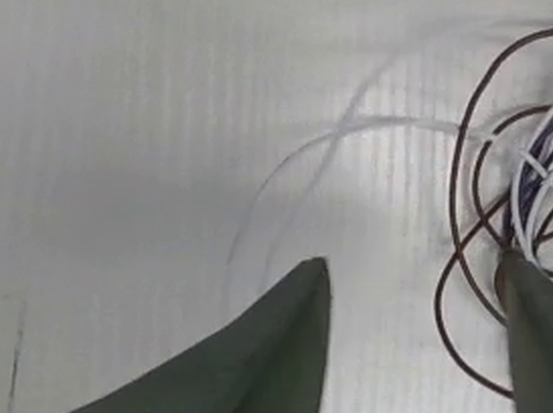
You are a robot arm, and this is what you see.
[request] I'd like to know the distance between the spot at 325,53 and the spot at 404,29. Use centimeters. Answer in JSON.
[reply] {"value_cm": 2.5}
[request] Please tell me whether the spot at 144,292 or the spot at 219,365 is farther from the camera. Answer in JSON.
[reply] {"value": "spot at 144,292"}
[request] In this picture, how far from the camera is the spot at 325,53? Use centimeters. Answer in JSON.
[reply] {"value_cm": 23.5}
